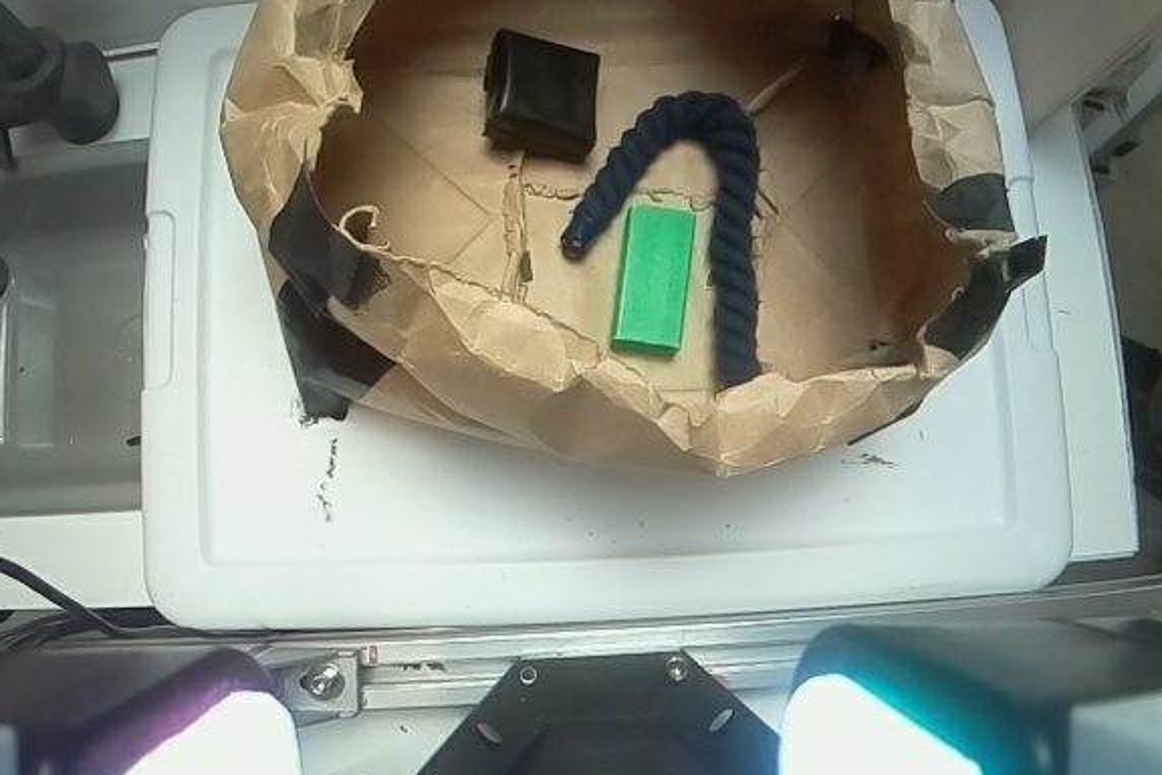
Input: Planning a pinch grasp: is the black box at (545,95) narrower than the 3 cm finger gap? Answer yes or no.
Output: No.
